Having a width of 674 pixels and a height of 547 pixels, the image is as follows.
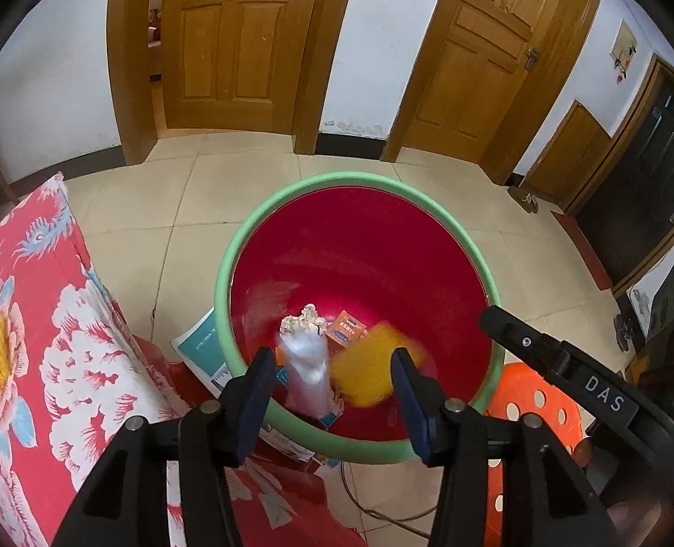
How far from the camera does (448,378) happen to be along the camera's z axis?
0.244m

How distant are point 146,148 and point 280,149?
2.358 feet

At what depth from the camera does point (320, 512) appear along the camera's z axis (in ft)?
0.492

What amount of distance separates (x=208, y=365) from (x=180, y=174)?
39.31 inches

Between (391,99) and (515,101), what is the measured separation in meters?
0.963

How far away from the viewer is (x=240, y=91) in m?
1.117

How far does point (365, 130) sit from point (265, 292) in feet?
3.835

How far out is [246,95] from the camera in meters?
1.139

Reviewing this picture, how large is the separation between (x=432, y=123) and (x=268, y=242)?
5.134 feet

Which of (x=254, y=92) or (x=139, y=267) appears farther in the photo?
(x=254, y=92)

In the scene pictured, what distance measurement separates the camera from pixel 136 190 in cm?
91.9

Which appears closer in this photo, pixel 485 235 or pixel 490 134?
pixel 485 235

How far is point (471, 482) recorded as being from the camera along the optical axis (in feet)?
0.147

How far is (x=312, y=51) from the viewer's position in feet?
2.802

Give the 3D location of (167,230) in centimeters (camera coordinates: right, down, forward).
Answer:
(-60.4, -15.8, 83.5)

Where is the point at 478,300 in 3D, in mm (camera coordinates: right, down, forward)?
(137, 25, 240)

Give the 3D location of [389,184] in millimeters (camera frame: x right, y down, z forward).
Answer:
(52, -88, 257)

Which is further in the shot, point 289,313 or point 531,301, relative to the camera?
point 531,301

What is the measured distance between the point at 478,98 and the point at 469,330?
166.0cm

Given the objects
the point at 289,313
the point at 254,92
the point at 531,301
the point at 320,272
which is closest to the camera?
the point at 320,272

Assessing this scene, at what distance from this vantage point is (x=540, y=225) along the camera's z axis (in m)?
1.441

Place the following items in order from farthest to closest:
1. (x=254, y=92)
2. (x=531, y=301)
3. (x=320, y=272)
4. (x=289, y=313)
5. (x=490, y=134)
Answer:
(x=490, y=134) → (x=254, y=92) → (x=531, y=301) → (x=289, y=313) → (x=320, y=272)

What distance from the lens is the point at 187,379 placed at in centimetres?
35.1
